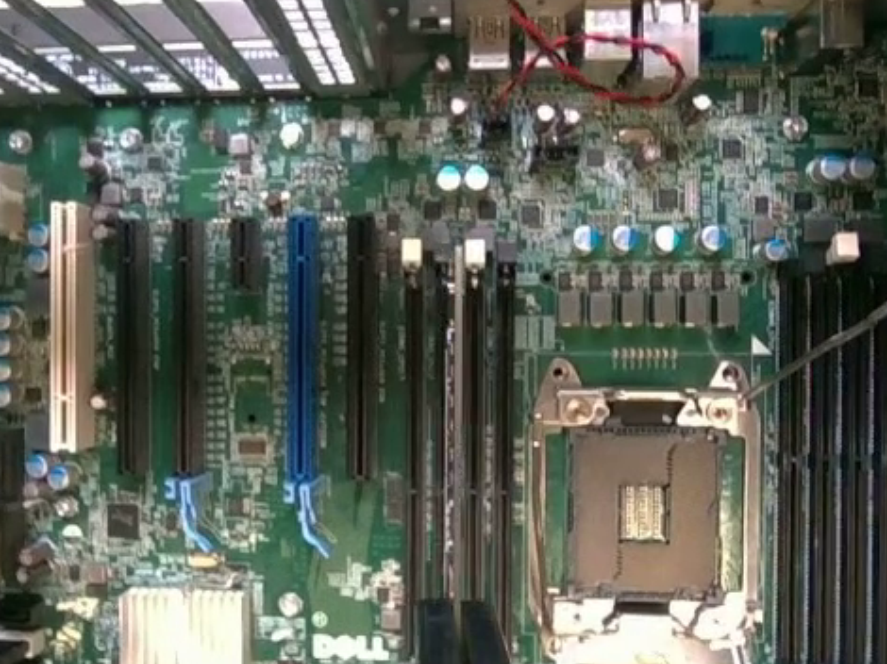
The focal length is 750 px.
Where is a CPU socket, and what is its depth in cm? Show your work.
Position in the image: (646, 514)
Edges: (642, 658), (646, 389)
Apparent span = √((646 - 642)² + (658 - 389)²) = 269 px
Real span ≈ 8.9 cm
Distance = focal length × real span / apparent span = 750 × 8.9 / 269 = 24.8 cm
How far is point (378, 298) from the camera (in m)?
0.258
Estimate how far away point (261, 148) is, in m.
0.264
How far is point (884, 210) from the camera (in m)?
0.245
